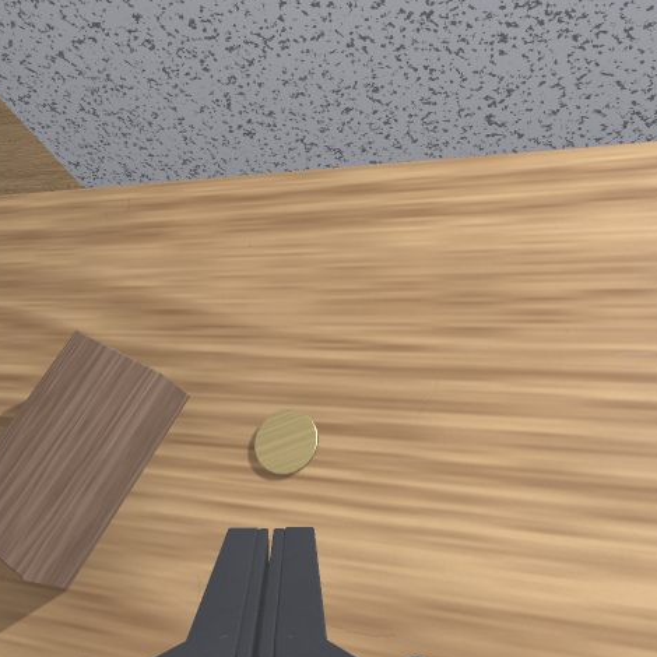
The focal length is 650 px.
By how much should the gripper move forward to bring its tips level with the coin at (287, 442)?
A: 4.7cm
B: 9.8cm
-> B
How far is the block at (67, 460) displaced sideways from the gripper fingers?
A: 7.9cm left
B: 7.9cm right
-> A
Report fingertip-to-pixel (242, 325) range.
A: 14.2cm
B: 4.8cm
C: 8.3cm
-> A
